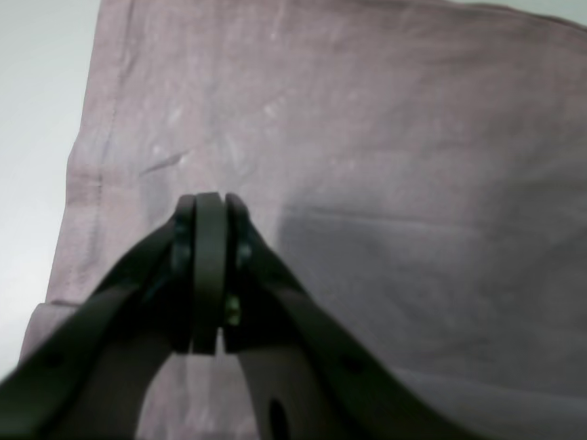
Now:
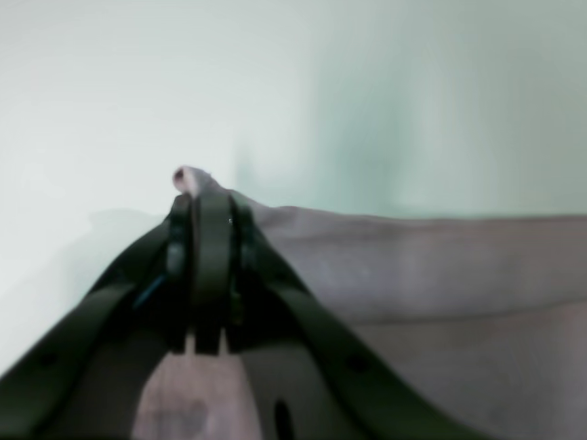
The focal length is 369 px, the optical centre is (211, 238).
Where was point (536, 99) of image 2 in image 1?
out of view
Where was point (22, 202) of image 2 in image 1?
[20, 15]
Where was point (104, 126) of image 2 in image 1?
out of view
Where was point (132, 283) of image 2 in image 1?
on the gripper
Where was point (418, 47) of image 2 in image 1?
out of view
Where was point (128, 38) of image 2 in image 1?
out of view
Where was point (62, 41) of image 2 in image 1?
out of view
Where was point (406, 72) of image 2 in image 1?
out of view
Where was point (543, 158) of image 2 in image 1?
out of view
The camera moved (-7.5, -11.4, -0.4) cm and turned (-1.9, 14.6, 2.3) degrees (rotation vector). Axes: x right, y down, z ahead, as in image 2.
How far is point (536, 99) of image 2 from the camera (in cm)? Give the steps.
In image 1: out of view, so can't triangulate
Depth by eye ≈ 21.8 cm
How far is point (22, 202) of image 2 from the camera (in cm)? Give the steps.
In image 1: (20, 15)
Lens distortion: small
Corrected for the turn = (20, 15) rotated by (1.9, -14.6, -2.3) degrees = (-140, -38)
Shift in y = -38 − 202 = -240 px
Pixels from centre = -38 − 238 = -276 px
Depth = (focal length × move down − pixels from centre × move ahead) / shift = (369 × (-11.4) − (-276) × (-0.4)) / (-240) = (-4206.6 − 110.4) / (-240) = -4317 / (-240) = 18.0 cm
